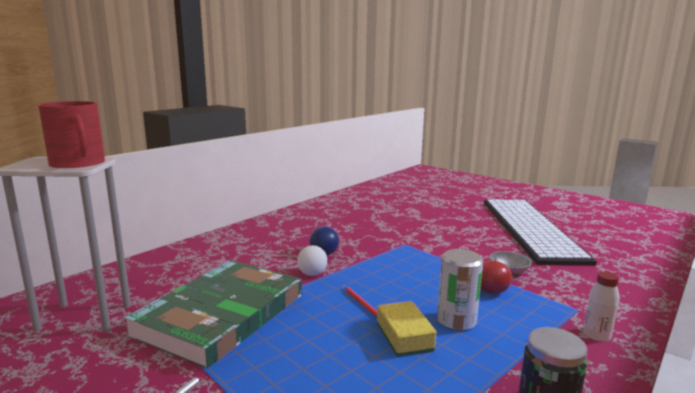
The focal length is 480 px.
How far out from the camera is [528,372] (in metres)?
0.60

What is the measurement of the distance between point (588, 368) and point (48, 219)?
888mm

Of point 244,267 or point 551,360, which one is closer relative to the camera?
point 551,360

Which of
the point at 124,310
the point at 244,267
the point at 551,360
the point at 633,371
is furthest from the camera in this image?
the point at 244,267

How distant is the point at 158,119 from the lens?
80.62 inches

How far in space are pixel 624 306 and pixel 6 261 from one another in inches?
44.64

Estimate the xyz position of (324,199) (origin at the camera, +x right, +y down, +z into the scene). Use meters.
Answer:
(-0.070, 0.009, 1.483)

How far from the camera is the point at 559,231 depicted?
119.8 centimetres

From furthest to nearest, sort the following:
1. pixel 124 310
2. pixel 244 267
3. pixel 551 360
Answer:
pixel 244 267, pixel 124 310, pixel 551 360

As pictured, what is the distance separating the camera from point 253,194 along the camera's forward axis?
4.277 ft

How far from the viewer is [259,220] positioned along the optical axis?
1.29 metres

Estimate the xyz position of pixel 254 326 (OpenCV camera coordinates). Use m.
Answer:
(-0.151, 0.211, 0.778)

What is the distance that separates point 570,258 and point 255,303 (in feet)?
2.26

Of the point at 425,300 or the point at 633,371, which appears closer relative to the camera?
the point at 633,371

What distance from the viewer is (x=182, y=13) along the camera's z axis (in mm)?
2318

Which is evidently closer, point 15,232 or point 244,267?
point 15,232

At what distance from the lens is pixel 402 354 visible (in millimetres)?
721

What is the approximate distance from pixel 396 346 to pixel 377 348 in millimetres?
36

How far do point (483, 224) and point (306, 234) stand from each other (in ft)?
1.56

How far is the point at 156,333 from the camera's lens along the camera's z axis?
0.73 m

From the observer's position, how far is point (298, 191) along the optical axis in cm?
144.0

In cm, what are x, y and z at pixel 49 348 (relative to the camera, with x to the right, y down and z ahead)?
(-45.7, 23.3, 73.4)

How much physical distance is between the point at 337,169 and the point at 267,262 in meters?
0.59
